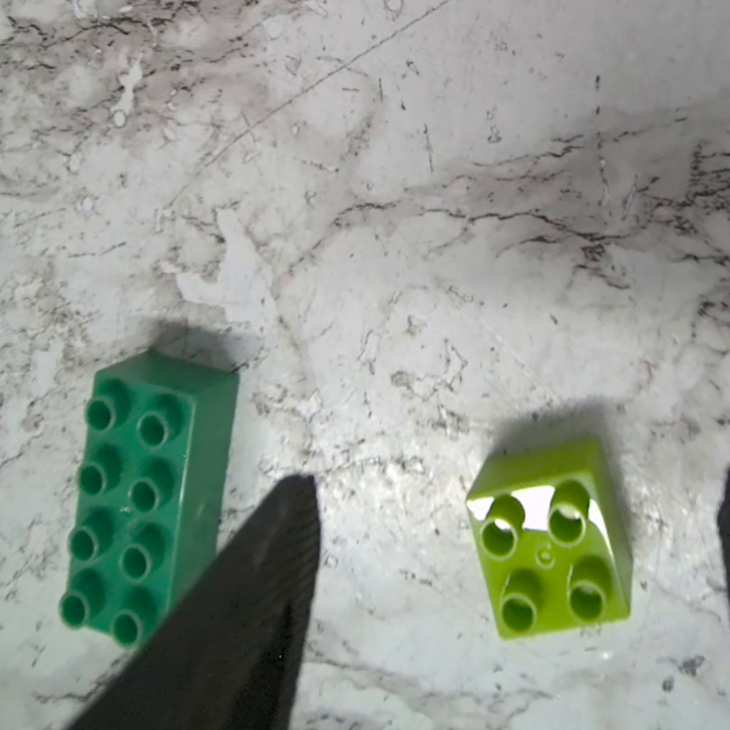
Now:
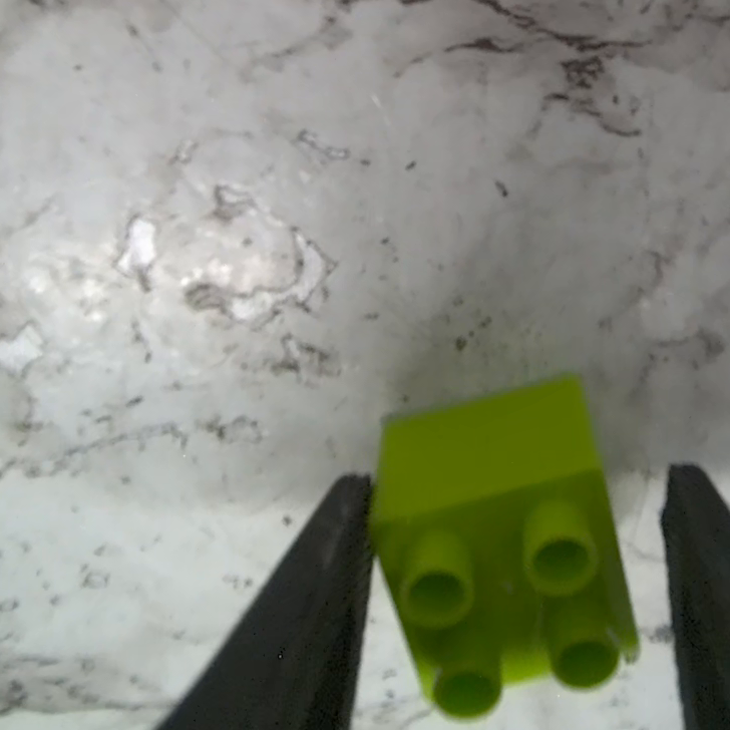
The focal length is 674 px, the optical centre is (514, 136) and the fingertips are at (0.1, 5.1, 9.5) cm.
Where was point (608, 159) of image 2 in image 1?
[612, 302]
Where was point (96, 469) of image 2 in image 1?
[338, 484]
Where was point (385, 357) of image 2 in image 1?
[493, 422]
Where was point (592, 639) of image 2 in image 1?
[588, 589]
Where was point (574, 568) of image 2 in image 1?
[573, 533]
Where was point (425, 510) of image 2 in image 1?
[492, 494]
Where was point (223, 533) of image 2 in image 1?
[401, 537]
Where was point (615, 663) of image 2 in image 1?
[603, 610]
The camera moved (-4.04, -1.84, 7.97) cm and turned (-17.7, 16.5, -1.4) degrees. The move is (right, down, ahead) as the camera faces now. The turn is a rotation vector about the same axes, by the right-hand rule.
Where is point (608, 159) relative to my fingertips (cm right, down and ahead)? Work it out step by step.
In image 1: (612, 302)
Lens distortion: small
Corrected for the turn = (612, 302) rotated by (17.7, -16.5, 1.4) degrees = (414, 89)
Disparity in x = 414 − 608 = -194 px
Pixels from centre = 414 − 514 = -100 px
Depth = (focal length × move right − pixels from centre × move ahead) ÷ disparity = (674 × (-4.04) − (-100) × 7.97) ÷ (-194) = (-2722.96 − (-797)) ÷ (-194) = -1925.96 ÷ (-194) = 9.9 cm
Right of the camera = (x − centre x) × depth ÷ focal length = (608 − 514) × 9.9 ÷ 674 = 1.4 cm
Down from the camera = (y − centre y) × depth ÷ focal length = (159 − 136) × 9.9 ÷ 674 = 0.3 cm
Offset = (right, down, depth) − fingertips = (1.4, 0.3, 9.9) − (0.1, 5.1, 9.5) = (1.3, -4.8, 0.4) cm
Between the fingers? no
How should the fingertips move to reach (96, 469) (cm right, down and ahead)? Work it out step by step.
In image 1: (338, 484)
Lens distortion: small
Corrected for the turn = (338, 484) rotated by (17.7, -16.5, 1.4) degrees = (133, 268)
Disparity in y = 268 − 469 = -201 px
Pixels from centre = 268 − 136 = 132 px
Depth = (focal length × move down − pixels from centre × move ahead) ÷ disparity = (674 × (-1.84) − 132 × 7.97) ÷ (-201) = (-1240.16 − 1052.04) ÷ (-201) = -2292.2 ÷ (-201) = 11.4 cm
Right of the camera ≈ -7.1 cm
Down from the camera ≈ 5.3 cm
Offset = (right, down, depth) − fingertips = (-7.1, 5.3, 11.4) − (0.1, 5.1, 9.5) = (-7.2, 0.2, 1.9) cm
Between the fingers? no
